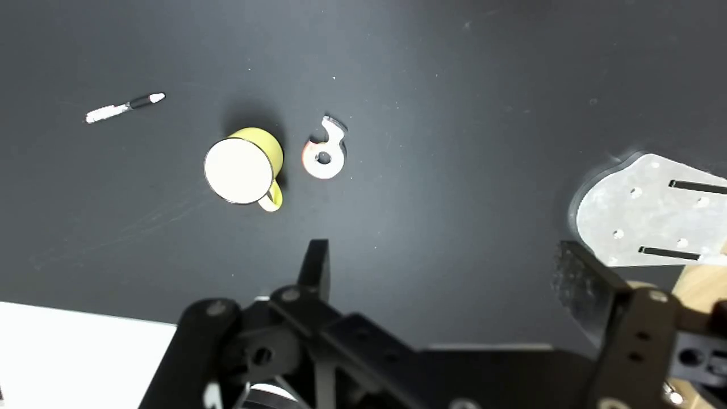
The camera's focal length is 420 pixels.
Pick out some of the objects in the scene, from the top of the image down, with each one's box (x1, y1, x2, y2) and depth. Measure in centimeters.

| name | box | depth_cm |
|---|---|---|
| black and white pen | [86, 93, 165, 124] | 62.7 |
| yellow mug | [204, 128, 283, 212] | 55.4 |
| white perforated plate | [576, 154, 727, 266] | 63.8 |

